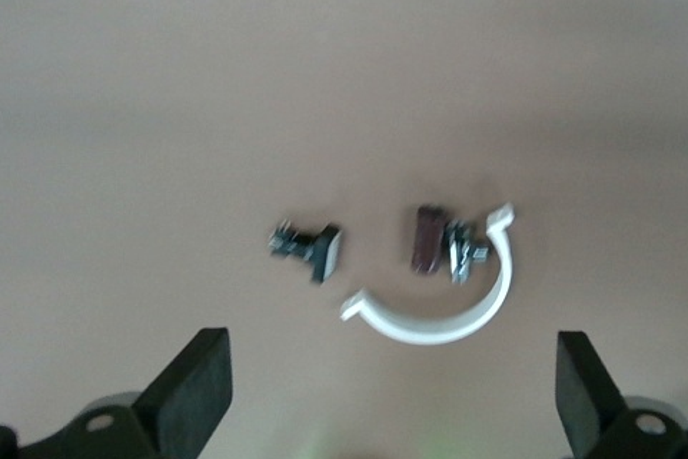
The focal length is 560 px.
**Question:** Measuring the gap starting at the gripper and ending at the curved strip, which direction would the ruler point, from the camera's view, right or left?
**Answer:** right

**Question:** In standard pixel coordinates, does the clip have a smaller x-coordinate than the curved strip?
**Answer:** yes

